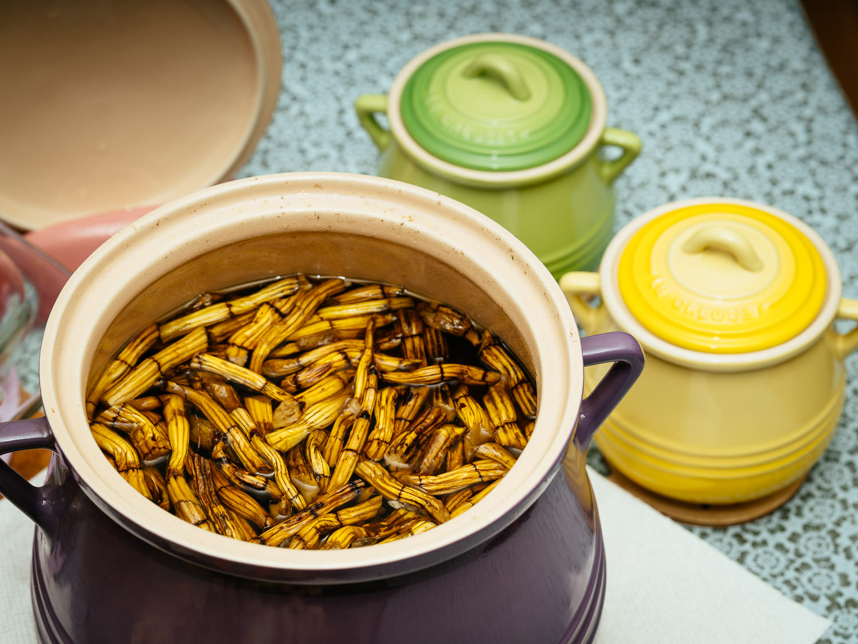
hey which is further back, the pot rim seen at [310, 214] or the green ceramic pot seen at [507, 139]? Looks like the green ceramic pot.
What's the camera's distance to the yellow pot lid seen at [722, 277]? It's 21.6 inches away.
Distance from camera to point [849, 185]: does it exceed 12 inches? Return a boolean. True
